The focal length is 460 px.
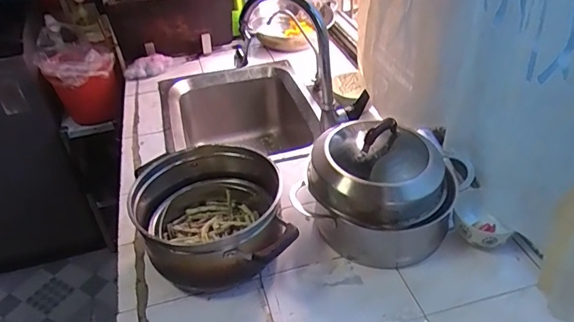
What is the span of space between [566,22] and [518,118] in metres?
0.158

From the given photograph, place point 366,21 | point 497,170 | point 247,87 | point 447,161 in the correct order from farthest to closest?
point 247,87
point 366,21
point 447,161
point 497,170

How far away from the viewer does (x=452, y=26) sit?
2.646ft

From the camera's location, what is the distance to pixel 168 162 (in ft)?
2.636

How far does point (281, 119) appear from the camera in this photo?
54.78 inches

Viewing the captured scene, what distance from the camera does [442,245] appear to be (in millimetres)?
777

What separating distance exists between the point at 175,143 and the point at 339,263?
53.0cm

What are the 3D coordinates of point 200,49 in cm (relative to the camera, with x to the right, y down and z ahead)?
(-27.8, -35.9, 148.3)

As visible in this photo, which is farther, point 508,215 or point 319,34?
point 319,34

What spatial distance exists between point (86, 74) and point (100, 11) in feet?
0.602

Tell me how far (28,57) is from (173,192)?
754 millimetres

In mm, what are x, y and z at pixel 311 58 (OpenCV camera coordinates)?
(74, -315, 1422)

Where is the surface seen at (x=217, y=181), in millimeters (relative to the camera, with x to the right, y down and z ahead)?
(-128, 38, 848)

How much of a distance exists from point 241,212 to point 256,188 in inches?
2.01

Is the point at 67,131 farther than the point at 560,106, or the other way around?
the point at 67,131

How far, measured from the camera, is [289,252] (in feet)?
2.578

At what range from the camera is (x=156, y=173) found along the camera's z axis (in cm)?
79.9

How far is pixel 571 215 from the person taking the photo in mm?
579

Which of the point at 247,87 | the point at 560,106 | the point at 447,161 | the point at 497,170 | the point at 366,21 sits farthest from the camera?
the point at 247,87

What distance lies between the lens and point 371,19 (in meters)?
0.977

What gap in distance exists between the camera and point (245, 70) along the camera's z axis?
1353mm

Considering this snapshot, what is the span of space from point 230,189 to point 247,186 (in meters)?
0.032
